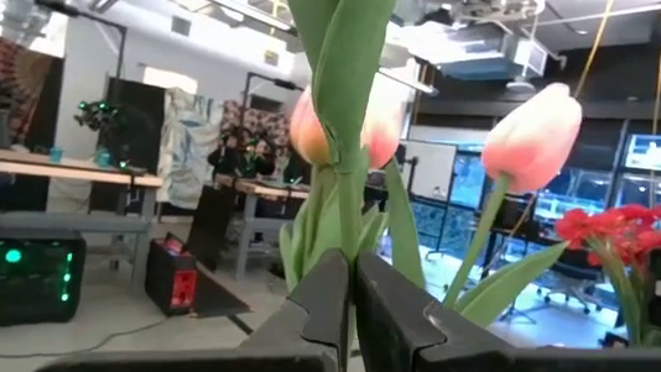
Q: I'm trying to figure out how much farther back the spot at (98, 268) is than the spot at (0, 263). Any idea?
A: approx. 1.02 metres
Q: What depth would a depth sensor at the camera report for the leaf near (339, 48)?
A: approx. 0.09 metres
Q: From where the camera is, is the spot at (367, 22) the more distant one compared to the spot at (198, 324)? Return a boolean.
A: false
